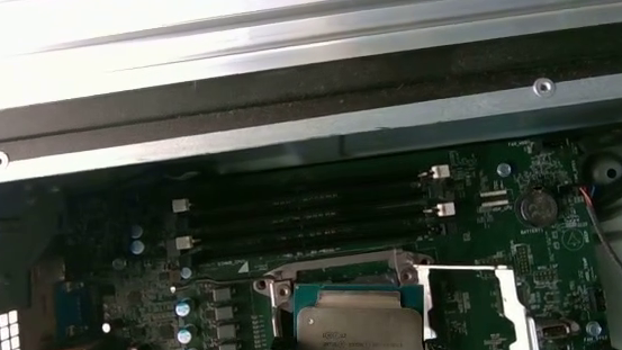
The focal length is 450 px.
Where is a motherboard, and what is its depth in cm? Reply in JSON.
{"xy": [191, 267], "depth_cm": 25.5}
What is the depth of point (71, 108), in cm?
11.3
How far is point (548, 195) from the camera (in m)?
0.247
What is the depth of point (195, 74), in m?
0.286
